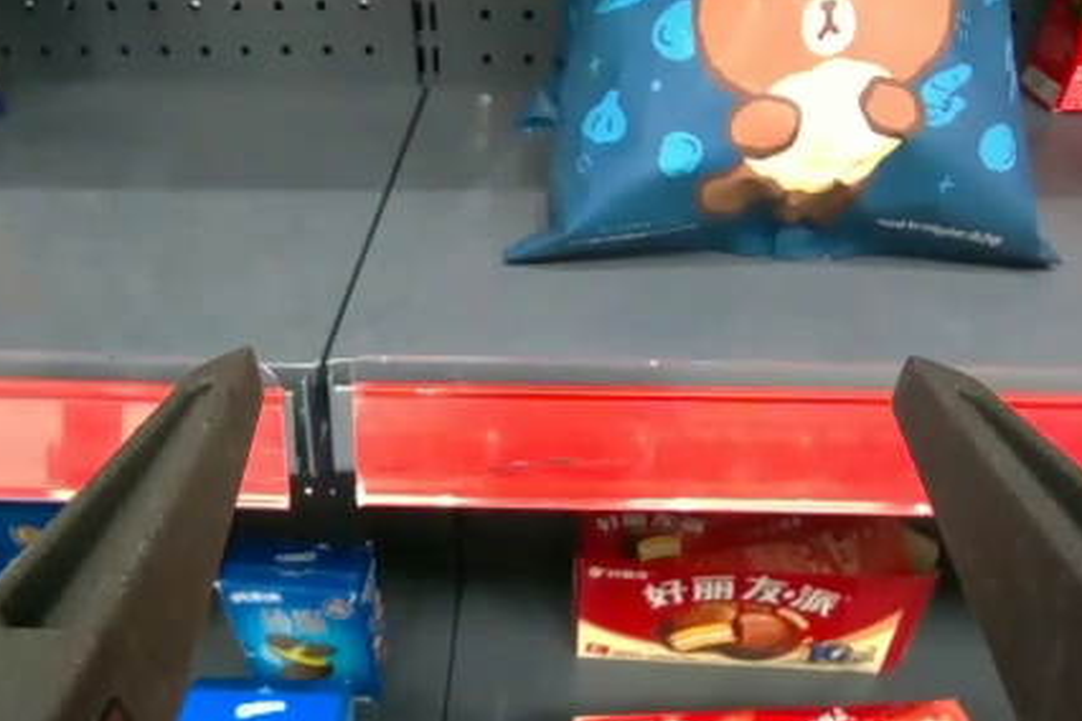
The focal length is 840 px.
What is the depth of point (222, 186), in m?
0.40
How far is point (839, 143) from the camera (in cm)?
30.7
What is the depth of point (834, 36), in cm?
29.8
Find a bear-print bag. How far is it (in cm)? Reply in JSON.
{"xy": [786, 87], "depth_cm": 30.2}
